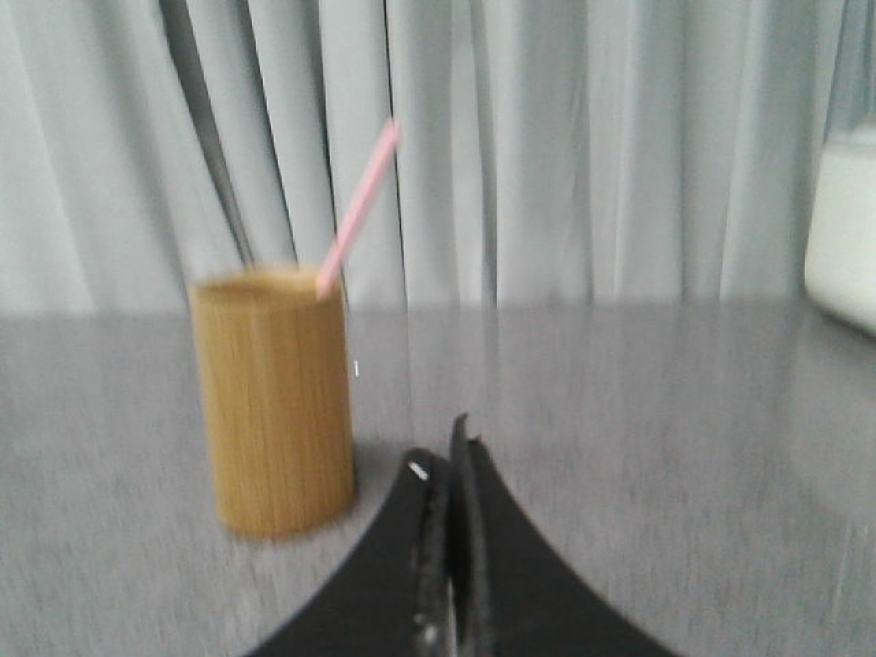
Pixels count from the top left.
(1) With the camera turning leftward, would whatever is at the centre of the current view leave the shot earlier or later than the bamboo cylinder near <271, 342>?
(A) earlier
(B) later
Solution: A
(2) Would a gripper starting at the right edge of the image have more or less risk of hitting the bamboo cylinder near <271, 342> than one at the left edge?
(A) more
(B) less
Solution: B
